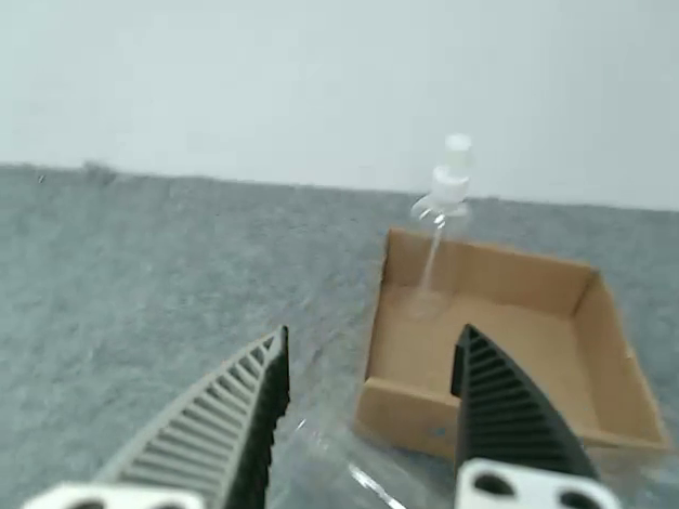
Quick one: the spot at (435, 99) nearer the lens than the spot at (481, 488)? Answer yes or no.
no

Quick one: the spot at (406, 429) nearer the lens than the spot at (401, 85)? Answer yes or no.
yes

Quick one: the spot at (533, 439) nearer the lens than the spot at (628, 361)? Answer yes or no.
yes

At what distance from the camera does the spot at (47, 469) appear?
~0.285m

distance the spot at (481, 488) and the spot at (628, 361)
~0.305m

